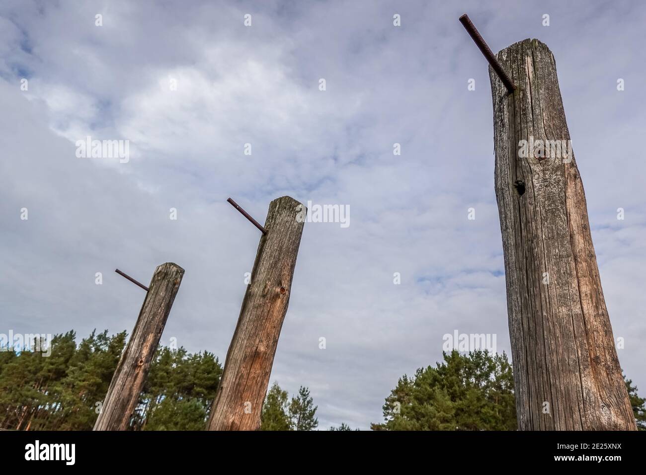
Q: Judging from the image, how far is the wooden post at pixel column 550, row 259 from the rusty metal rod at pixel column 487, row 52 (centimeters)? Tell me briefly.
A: About 66 cm, straight-line.
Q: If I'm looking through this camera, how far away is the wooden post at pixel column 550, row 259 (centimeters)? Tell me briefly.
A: 124 cm.
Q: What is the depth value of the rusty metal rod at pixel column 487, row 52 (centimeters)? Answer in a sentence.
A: It's roughly 141 cm from the lens.
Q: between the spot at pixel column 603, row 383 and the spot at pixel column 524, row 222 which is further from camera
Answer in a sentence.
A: The spot at pixel column 524, row 222 lies farther out.
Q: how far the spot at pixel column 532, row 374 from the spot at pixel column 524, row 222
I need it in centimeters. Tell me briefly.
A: Estimated: 42 cm.
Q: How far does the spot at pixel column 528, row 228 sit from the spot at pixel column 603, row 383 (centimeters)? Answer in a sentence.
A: It's about 44 cm.
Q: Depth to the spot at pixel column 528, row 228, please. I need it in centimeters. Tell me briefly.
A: Approximately 130 cm.
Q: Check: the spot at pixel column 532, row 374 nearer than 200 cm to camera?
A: Yes
